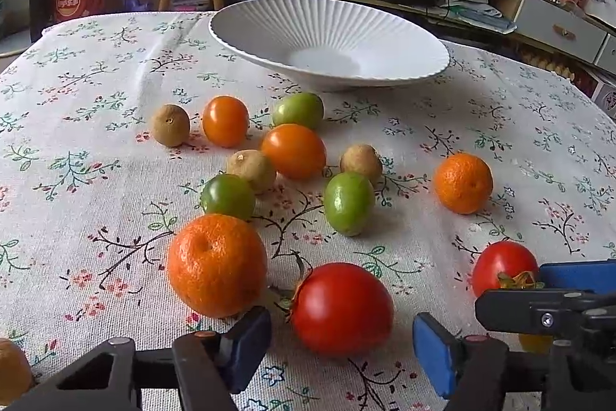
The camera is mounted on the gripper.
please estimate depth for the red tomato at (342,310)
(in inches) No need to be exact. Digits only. 5
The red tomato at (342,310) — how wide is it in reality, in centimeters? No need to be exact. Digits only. 4
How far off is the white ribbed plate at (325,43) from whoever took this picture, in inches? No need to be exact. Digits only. 14
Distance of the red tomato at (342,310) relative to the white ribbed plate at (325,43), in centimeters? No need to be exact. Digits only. 30
